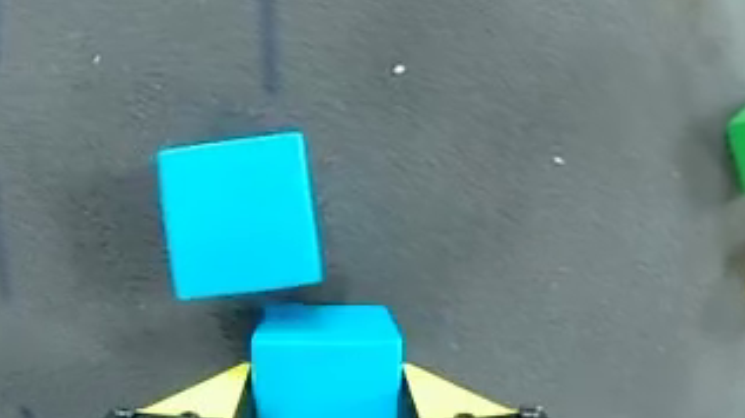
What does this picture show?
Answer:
A gripper with yellow fingers holds a blue block next to another blue block on a dark grey surface, with part of a green object at the right edge.
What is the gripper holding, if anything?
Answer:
The gripper is holding a bright blue block between its yellow fingers.
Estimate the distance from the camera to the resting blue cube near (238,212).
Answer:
95mm
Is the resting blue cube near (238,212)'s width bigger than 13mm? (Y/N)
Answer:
Y
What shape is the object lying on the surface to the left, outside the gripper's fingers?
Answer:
A cube
